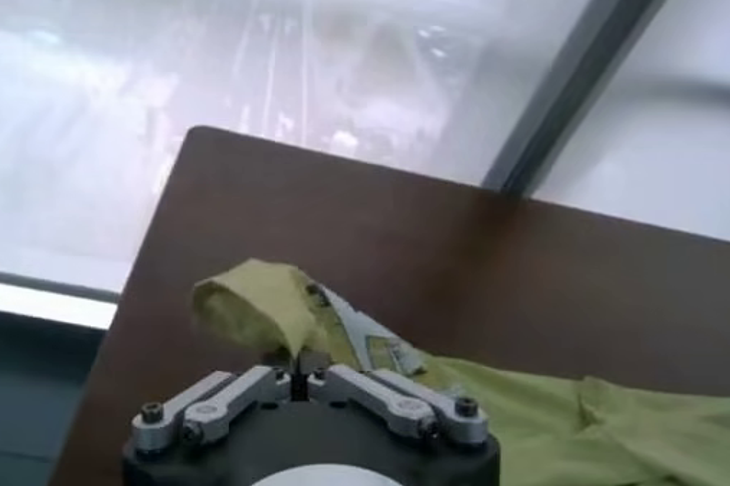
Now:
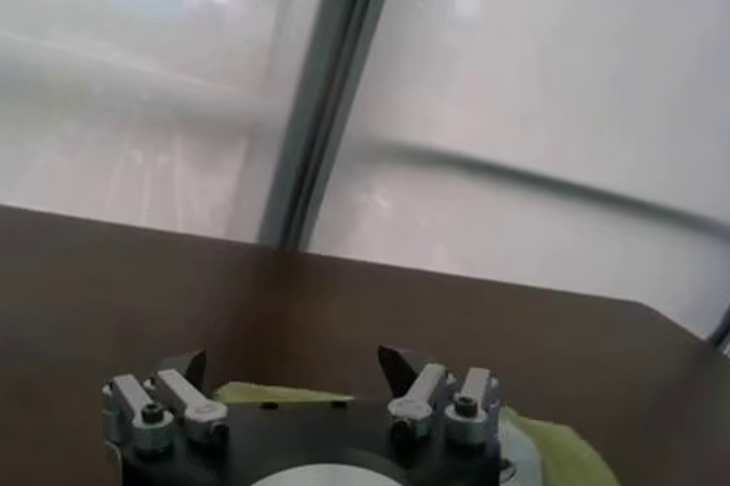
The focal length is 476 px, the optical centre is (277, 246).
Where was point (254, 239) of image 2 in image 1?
[481, 180]
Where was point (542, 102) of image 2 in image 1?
out of view
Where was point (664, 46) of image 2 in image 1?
out of view
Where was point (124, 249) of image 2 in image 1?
[404, 203]
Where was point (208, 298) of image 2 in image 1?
[492, 263]
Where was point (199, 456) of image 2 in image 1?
on the gripper
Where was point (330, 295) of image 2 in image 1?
[602, 266]
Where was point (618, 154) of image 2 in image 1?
out of view
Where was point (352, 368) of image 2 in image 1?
[642, 353]
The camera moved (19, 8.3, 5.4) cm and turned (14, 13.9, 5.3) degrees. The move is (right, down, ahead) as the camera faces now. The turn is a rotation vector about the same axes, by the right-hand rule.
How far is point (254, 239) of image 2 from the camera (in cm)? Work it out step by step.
Match in image 1: (481, 180)
Lens distortion: small
Without the rotation = (481, 180) rotated by (-14, -13.9, -5.3) degrees = (353, 286)
Parallax in x = 353 - 254 = 99 px
Pixels from centre = 353 - 277 = 76 px
Depth = (focal length * move right - pixels from centre * move ahead) / parallax = (476 * 19 - 76 * 5.4) / 99 = (9044 - 410.4) / 99 = 8633.6 / 99 = 87.2 cm
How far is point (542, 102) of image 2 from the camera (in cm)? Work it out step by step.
Match in image 1: out of view, so can't triangulate
Depth by eye ≈ 83.8 cm
